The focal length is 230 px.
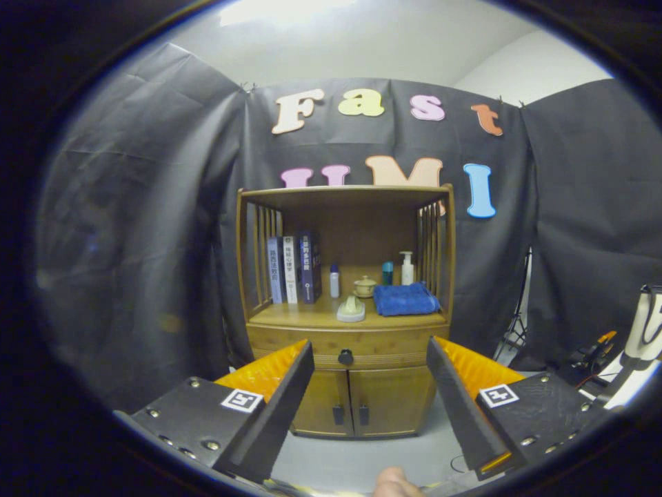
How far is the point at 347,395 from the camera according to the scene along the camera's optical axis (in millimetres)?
524

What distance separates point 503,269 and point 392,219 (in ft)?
2.11

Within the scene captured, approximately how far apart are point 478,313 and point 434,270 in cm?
54.7

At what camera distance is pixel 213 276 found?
0.95 meters

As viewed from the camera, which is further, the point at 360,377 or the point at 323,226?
the point at 323,226

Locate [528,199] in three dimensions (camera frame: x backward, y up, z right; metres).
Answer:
(-0.818, 0.320, 1.008)

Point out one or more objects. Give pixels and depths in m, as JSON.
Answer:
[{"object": "countertop", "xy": [310, 314], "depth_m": 0.627}, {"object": "little teapot", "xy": [365, 285], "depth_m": 0.762}, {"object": "small pale lidded dish", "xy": [351, 309], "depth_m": 0.569}, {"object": "dark round knob", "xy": [345, 357], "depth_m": 0.497}, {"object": "folded blue towel", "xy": [405, 299], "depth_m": 0.573}]

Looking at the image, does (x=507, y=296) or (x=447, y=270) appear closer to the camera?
(x=447, y=270)

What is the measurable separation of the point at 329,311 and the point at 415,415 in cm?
51.1

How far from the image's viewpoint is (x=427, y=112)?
0.89 meters

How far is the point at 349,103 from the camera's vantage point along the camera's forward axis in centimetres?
95.8

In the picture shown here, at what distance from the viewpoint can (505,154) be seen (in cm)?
83.4

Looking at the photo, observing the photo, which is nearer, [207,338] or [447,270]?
[447,270]

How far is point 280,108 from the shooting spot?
100.8 cm

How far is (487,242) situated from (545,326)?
726 millimetres

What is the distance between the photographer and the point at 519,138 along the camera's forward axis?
771 mm

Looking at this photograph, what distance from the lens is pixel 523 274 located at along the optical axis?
2.842ft

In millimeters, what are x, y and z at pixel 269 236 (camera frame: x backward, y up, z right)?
(-756, 48, -210)
